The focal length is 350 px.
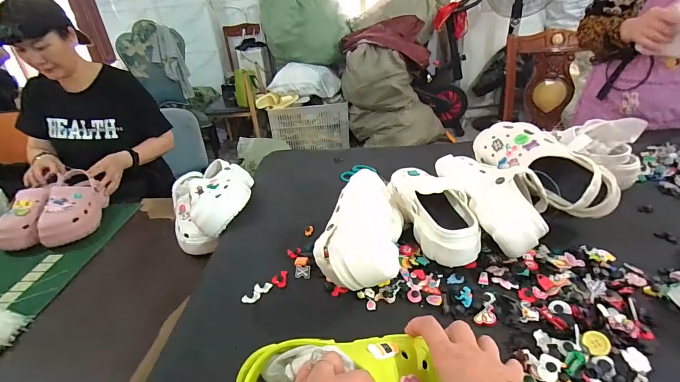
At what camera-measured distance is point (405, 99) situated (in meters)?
2.455

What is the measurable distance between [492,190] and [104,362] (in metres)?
0.771

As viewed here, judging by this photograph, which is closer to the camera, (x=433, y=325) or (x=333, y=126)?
(x=433, y=325)

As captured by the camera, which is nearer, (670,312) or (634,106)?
(670,312)

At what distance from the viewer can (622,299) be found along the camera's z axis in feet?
1.652

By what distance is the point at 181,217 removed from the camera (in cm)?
85.9

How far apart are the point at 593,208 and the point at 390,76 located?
1.926m

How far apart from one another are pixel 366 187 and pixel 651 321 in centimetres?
43.8

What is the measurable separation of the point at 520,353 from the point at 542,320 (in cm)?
7.3

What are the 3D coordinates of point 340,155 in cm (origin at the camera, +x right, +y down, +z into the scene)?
(0.1, -9.6, 93.8)

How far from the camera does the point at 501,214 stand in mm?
556

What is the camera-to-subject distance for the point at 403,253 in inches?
24.39

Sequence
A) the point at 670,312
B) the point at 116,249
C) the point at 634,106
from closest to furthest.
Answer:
the point at 670,312 < the point at 116,249 < the point at 634,106

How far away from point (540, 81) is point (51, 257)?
196.8 cm

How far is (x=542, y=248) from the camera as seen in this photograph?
612 mm

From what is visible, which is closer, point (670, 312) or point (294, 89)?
point (670, 312)

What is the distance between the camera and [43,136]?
3.868ft

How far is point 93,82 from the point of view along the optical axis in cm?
112.5

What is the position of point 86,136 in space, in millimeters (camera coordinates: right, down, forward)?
(-860, -186, 1171)

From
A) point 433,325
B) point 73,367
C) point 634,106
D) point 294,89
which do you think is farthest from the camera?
point 294,89

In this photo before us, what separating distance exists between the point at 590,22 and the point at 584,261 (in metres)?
0.829

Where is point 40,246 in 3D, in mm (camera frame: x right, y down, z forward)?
(-753, 138, 873)

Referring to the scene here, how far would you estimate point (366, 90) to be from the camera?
2391mm
